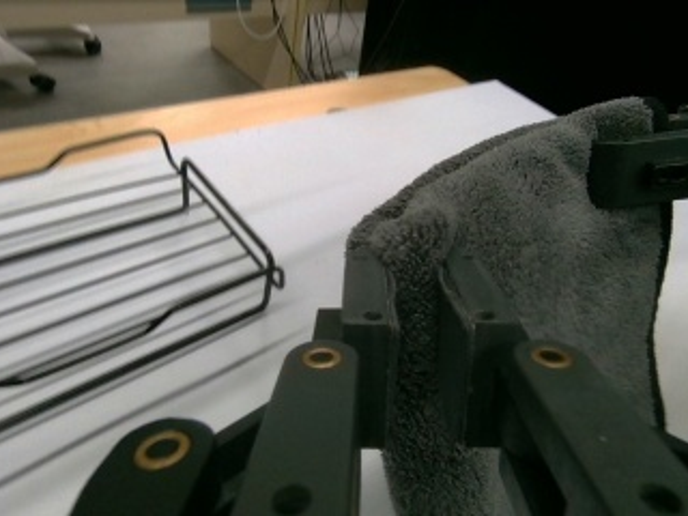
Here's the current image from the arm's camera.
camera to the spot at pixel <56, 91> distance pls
about 157.9 cm
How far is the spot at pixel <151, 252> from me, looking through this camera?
about 30.9 cm
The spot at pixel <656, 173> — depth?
about 15.6 cm
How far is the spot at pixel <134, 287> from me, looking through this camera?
about 28.6 cm
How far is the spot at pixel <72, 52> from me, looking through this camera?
about 178.8 cm
